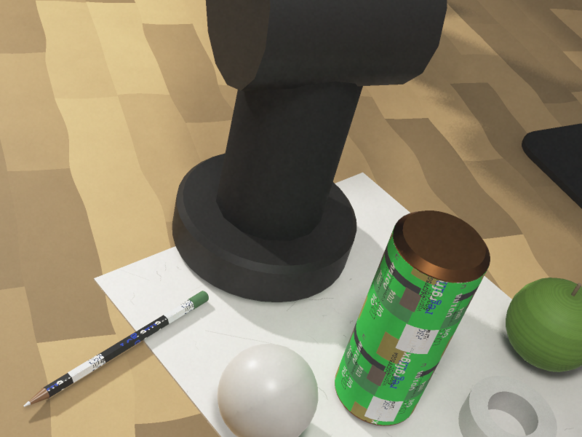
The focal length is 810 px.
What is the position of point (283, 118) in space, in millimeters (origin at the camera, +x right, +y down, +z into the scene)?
(-5, -59, 480)

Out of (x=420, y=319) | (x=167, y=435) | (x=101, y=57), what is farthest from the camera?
(x=101, y=57)

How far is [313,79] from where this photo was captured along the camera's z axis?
1.487 ft

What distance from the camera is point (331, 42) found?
43.0 centimetres

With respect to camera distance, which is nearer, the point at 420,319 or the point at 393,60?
the point at 420,319

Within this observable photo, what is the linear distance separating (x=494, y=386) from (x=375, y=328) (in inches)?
4.40

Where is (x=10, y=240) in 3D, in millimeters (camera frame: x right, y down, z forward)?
(-188, 15, 543)

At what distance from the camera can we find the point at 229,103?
2.361 ft

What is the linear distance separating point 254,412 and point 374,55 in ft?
0.670

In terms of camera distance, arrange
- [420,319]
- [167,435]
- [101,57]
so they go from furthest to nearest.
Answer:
[101,57] > [167,435] > [420,319]

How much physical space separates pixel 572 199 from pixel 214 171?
33.3 centimetres

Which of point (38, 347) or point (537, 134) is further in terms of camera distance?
point (537, 134)

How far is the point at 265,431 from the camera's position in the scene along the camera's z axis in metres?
0.431

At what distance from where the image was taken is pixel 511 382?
0.514m

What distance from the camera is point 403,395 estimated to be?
468 millimetres

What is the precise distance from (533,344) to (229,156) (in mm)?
232

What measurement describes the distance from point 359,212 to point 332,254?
0.103m

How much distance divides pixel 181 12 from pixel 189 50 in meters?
0.073

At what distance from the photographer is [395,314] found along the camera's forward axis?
430 mm

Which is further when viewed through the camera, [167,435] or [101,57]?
[101,57]

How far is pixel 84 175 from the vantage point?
1.990 feet

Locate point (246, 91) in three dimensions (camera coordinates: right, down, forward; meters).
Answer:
(-0.026, -0.076, 0.488)

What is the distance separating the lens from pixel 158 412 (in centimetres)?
46.8
